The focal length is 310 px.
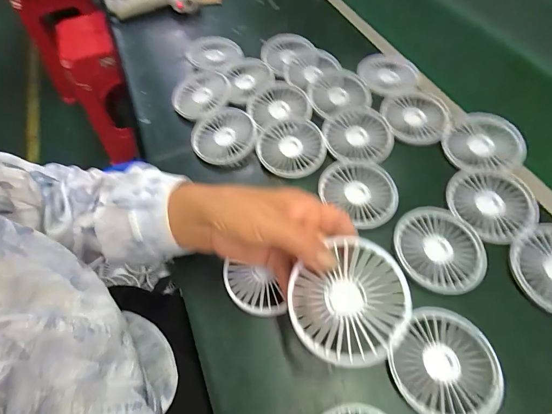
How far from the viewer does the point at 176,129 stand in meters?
0.439

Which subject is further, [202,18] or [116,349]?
[202,18]

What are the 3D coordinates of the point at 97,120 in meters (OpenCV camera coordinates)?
(-0.633, -0.308, 1.116)

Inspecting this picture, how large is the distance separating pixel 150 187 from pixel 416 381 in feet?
0.950

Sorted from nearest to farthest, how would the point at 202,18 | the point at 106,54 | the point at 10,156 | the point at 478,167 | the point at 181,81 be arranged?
1. the point at 10,156
2. the point at 478,167
3. the point at 181,81
4. the point at 202,18
5. the point at 106,54

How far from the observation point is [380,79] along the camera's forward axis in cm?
45.9

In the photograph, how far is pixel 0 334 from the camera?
17.8 cm

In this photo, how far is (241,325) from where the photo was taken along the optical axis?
30.9cm

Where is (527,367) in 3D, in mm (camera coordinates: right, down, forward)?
(219, 140, 275)

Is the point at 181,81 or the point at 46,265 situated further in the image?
the point at 181,81

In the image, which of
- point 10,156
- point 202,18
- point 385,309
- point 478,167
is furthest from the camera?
point 202,18

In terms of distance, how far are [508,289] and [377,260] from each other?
0.569ft

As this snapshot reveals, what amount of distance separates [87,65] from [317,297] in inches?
44.15

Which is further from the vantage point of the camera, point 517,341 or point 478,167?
point 478,167

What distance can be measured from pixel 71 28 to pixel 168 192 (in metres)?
1.060

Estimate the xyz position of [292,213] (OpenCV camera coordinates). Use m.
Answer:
(0.013, 0.005, 0.247)

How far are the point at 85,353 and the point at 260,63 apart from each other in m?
0.435

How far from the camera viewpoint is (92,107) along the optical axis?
109.3cm

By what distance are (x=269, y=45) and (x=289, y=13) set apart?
12.7cm

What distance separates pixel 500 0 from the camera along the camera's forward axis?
60.7 centimetres

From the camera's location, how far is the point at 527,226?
0.328m

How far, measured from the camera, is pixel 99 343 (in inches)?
9.53

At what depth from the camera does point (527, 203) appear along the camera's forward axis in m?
0.342
